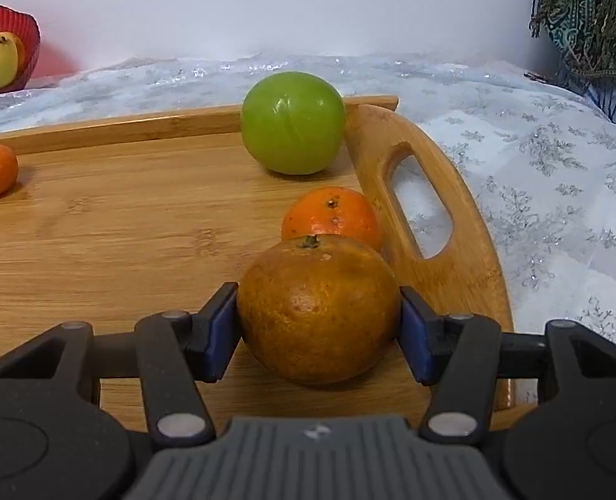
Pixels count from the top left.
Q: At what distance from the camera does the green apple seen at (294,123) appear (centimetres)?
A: 23.6 cm
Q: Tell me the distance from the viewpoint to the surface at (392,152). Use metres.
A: 0.251 m
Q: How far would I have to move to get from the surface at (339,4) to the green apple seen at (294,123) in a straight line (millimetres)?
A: 438 mm
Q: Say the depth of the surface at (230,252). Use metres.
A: 0.218 m
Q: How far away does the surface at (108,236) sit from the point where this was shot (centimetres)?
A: 22.8 cm
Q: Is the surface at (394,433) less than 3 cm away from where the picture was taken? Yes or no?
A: no
